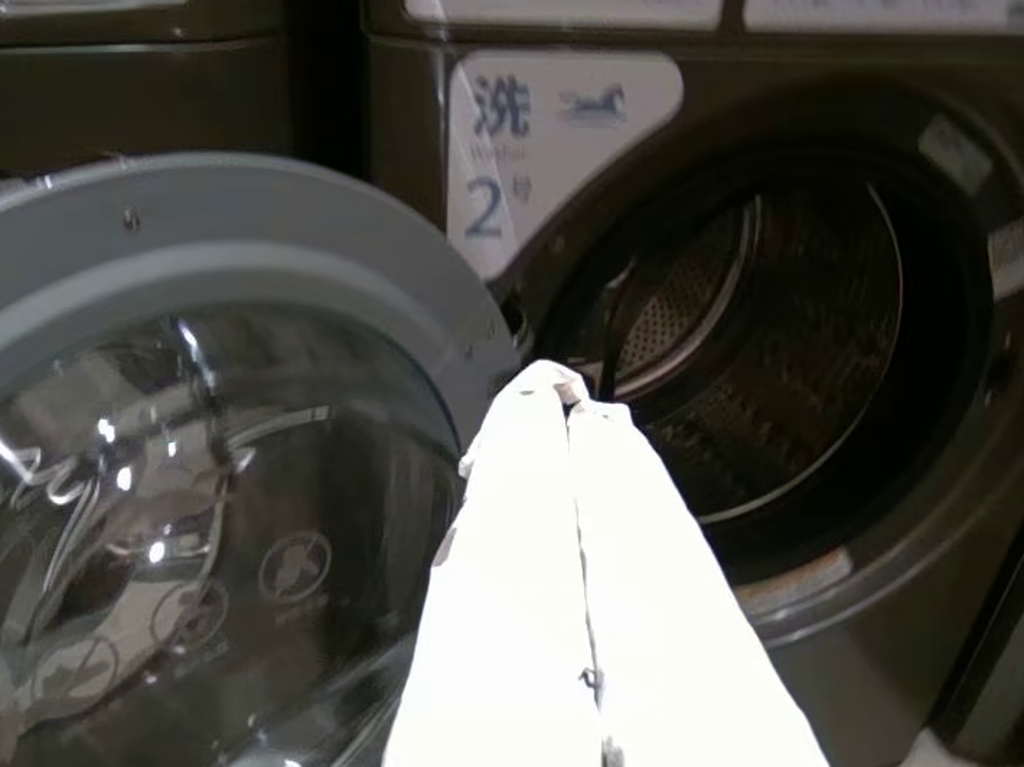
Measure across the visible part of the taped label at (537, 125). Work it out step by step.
Real span ≈ 11.1 cm
Edges: (473, 54), (587, 180)
Apparent span = sqrt((587 - 473)^2 + (180 - 54)^2) = 170 px
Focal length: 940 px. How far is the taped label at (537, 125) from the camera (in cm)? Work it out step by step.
Depth = focal length * real span / apparent span = 940 * 11.1 / 170 = 61.4 cm
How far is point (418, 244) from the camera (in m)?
0.552
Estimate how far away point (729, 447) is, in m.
1.246
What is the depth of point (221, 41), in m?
0.547
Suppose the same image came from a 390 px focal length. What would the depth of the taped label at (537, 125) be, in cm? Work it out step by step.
Depth = focal length * real span / apparent span = 390 * 11.1 / 170 = 25.5 cm
